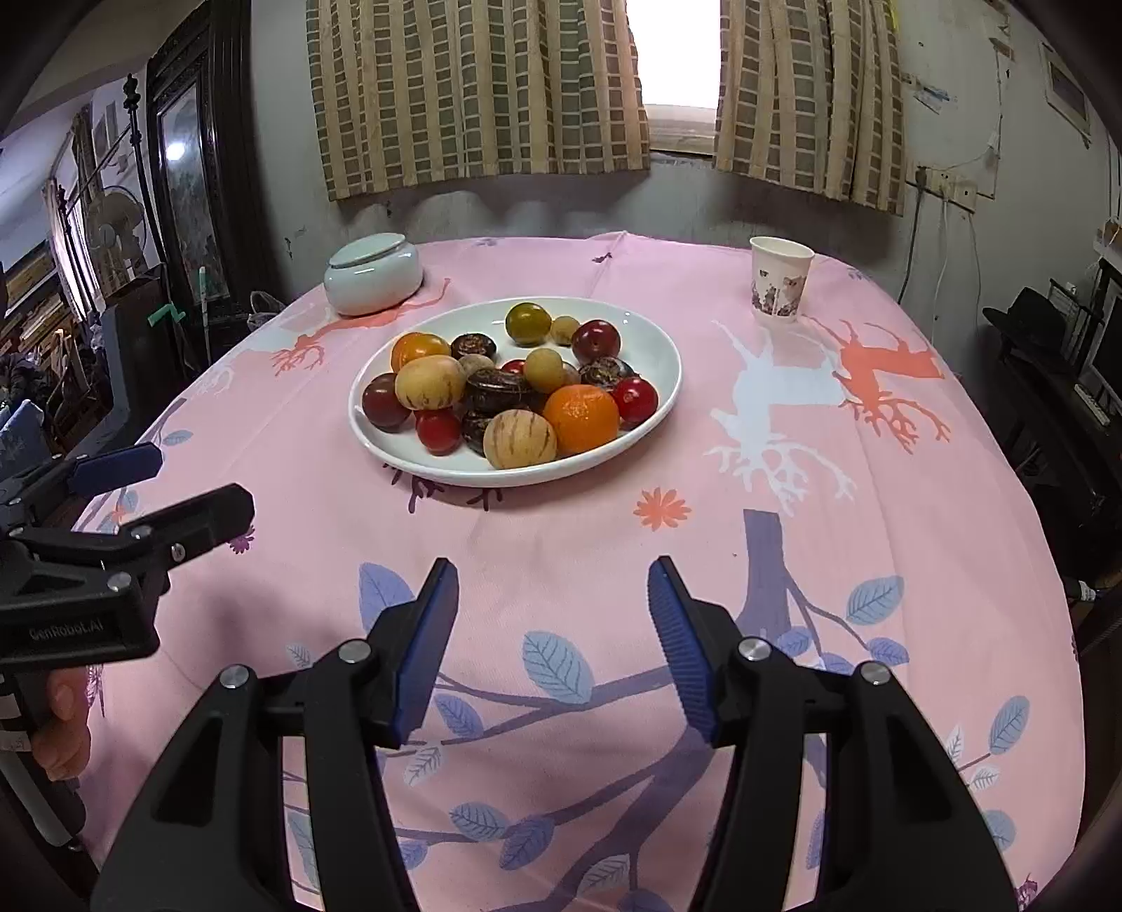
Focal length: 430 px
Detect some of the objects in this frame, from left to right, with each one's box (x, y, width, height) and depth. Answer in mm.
white plate: [347, 297, 335, 191], 348 mm
red cherry tomato: [362, 373, 49, 58], 283 mm
orange fruit: [391, 333, 59, 40], 301 mm
small yellow fruit: [395, 355, 70, 56], 251 mm
red cherry tomato: [415, 409, 46, 46], 271 mm
dark brown dried fruit: [451, 333, 46, 28], 356 mm
dark brown dried fruit: [461, 411, 32, 45], 273 mm
dark brown dried fruit: [466, 368, 66, 48], 258 mm
small yellow fruit: [483, 410, 74, 59], 229 mm
small yellow fruit: [522, 348, 44, 46], 260 mm
orange fruit: [542, 384, 77, 70], 250 mm
small yellow fruit: [550, 316, 30, 30], 372 mm
red cherry tomato: [571, 319, 50, 47], 330 mm
dark brown dried fruit: [580, 356, 55, 36], 300 mm
red cherry tomato: [612, 377, 46, 47], 268 mm
paper cup: [750, 236, 65, 86], 360 mm

